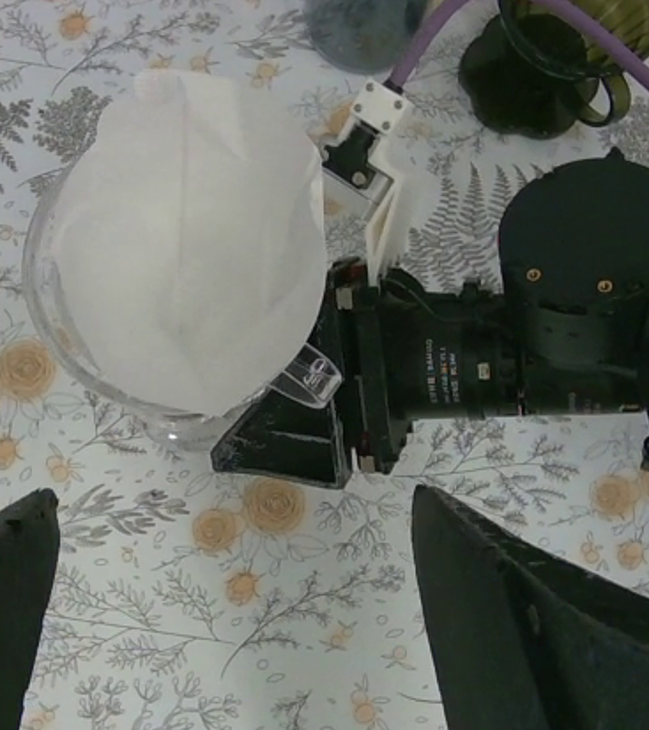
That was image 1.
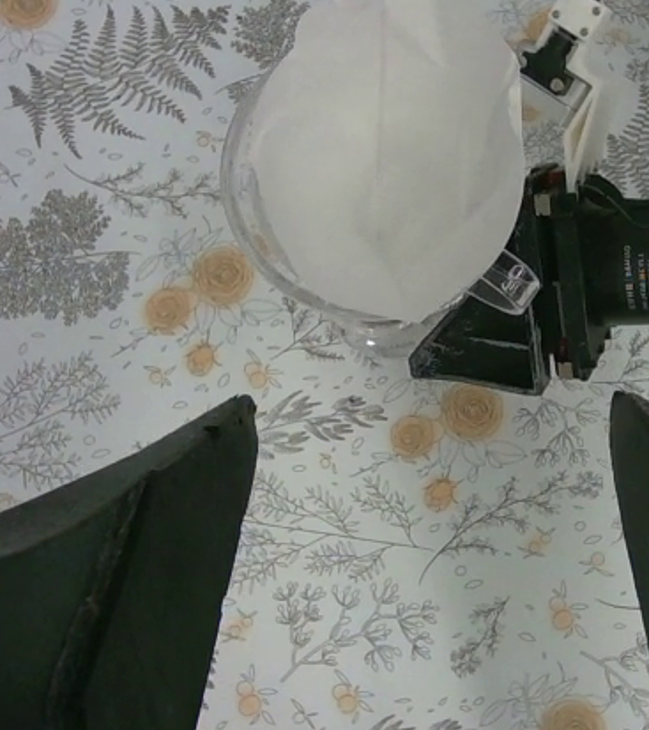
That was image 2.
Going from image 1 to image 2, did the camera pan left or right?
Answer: Left.
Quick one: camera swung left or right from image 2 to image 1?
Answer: Right.
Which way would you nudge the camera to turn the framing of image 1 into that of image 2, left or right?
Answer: Left.
